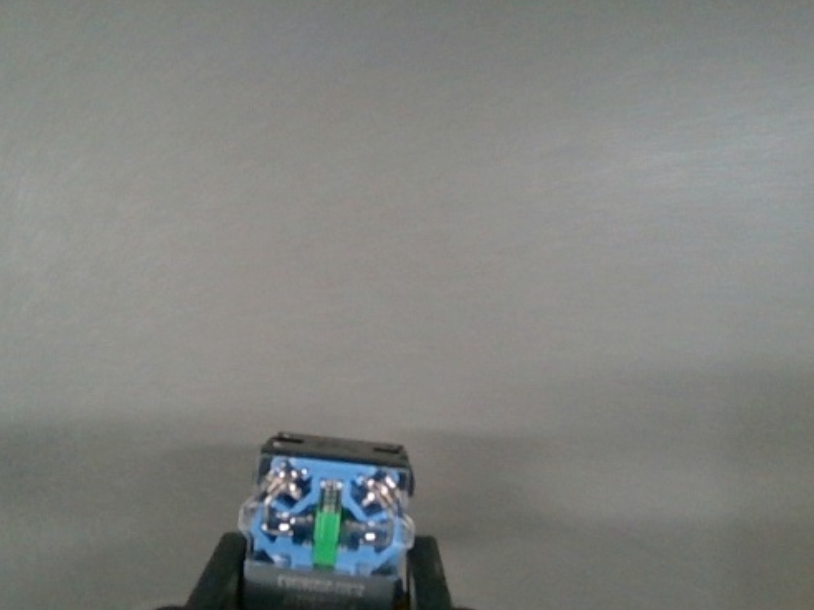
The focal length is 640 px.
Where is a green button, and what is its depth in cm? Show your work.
Location: (324, 552)
Endpoints: (322, 567), (332, 481)
Span in pixels = √((332 - 322)² + (567 - 481)²) = 87 px
Real span ≈ 1.8 cm
Depth = focal length · real span / span in pixels = 640 · 1.8 / 87 = 13.2 cm
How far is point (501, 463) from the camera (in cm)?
22.3
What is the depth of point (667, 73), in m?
0.209
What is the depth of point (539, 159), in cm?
21.3
